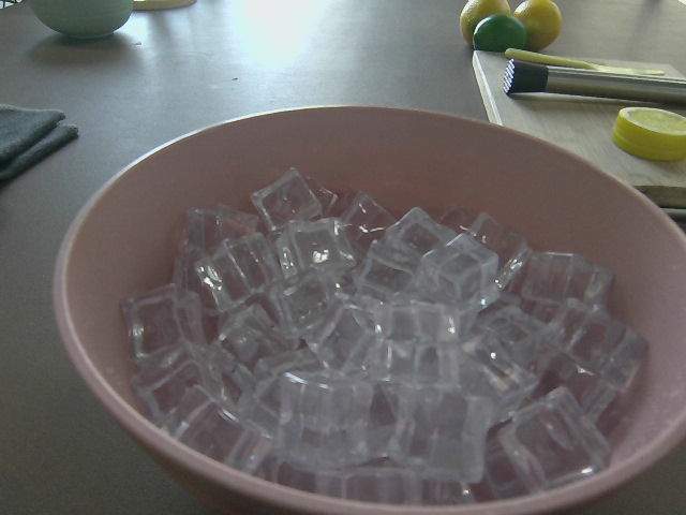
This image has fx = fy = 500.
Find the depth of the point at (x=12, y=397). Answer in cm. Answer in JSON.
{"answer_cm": 22.0}
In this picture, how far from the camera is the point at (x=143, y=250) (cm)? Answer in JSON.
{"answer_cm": 20.3}
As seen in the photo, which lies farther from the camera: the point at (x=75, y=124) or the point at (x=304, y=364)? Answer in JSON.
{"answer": "point at (x=75, y=124)"}
